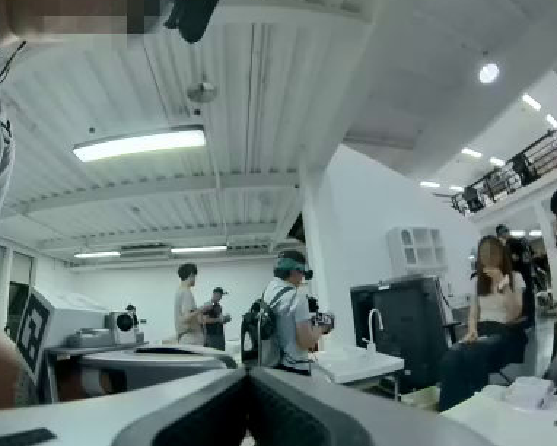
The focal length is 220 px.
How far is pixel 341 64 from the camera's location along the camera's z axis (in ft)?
4.794

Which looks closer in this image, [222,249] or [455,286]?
[455,286]

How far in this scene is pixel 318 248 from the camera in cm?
215.9

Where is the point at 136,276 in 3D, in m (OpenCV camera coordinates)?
(-2.959, 1.044, 3.916)

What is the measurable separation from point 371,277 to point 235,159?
2.417 m

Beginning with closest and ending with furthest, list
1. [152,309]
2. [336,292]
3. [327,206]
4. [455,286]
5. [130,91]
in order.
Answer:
[130,91] < [336,292] < [327,206] < [455,286] < [152,309]

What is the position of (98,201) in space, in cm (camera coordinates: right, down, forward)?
(-238.4, -36.8, 240.9)

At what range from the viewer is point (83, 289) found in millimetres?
3502

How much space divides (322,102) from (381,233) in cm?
224.9

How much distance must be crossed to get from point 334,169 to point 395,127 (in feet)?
14.470

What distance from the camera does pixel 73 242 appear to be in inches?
133.99

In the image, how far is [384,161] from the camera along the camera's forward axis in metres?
6.997

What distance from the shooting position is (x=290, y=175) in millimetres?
2897

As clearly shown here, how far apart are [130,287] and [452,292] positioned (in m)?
5.934

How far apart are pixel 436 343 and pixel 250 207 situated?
10.181ft

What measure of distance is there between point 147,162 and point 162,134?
929 mm

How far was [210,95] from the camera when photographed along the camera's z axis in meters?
1.328

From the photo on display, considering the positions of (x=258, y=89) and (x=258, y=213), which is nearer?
(x=258, y=89)

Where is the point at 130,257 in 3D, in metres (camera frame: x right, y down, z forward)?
(-3.077, 0.639, 3.934)

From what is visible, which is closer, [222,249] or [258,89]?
[258,89]

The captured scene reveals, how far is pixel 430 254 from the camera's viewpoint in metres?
3.166

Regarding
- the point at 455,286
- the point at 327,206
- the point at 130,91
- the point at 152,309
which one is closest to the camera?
the point at 130,91

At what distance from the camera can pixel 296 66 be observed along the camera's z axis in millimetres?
1579
